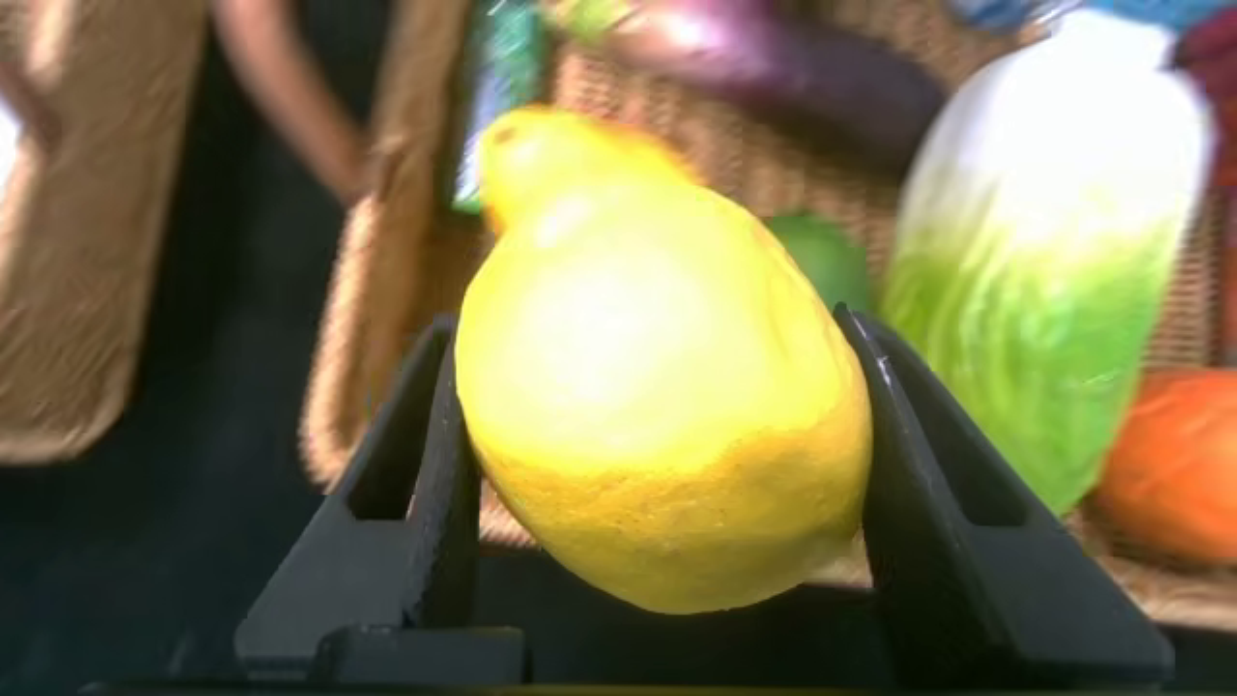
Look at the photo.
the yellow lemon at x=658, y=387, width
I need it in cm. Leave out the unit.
6.7
